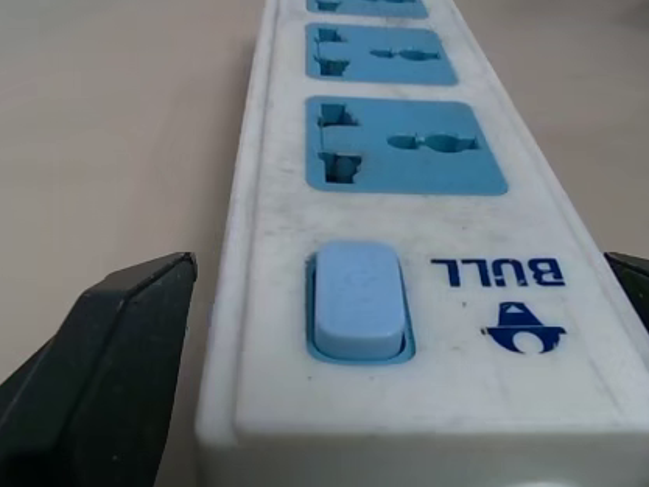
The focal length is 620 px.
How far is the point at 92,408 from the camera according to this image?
64 mm

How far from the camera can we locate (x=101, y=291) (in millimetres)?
78

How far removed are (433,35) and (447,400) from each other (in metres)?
0.115

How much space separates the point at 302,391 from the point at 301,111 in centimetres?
6.9

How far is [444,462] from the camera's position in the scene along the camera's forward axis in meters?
0.069

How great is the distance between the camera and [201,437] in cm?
6.7

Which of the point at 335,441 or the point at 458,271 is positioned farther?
the point at 458,271

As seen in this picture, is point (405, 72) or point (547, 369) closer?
point (547, 369)

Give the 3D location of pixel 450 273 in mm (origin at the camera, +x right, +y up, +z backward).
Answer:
(18, -4, -85)

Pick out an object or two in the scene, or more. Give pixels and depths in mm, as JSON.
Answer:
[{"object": "pale blue switch", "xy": [357, 302], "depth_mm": 75}]

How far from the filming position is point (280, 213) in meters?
0.094

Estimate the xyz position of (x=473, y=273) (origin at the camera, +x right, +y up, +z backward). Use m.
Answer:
(0.021, -0.004, -0.085)

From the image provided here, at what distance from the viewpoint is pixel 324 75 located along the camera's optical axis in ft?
0.470

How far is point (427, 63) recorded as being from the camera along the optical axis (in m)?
0.143

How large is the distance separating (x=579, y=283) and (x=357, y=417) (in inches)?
1.53

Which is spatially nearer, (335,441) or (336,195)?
(335,441)

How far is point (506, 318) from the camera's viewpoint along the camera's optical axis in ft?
0.258

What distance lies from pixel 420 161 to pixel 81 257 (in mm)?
74
